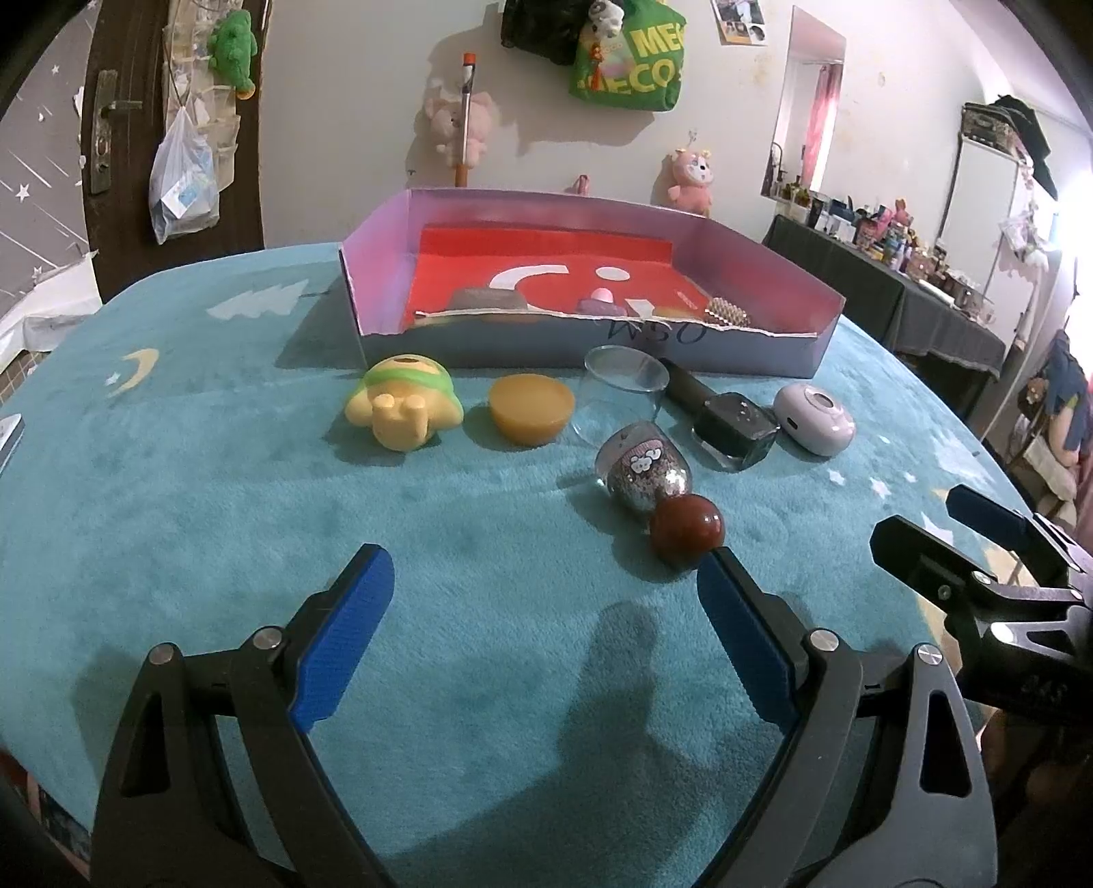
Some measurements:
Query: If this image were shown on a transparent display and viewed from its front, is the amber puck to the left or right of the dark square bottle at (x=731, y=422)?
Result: Left.
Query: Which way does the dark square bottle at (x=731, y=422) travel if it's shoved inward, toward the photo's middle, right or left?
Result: Left.
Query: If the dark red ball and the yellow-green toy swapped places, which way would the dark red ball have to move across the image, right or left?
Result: Left.
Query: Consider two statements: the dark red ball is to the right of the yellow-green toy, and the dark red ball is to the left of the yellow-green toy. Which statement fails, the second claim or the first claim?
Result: The second claim.
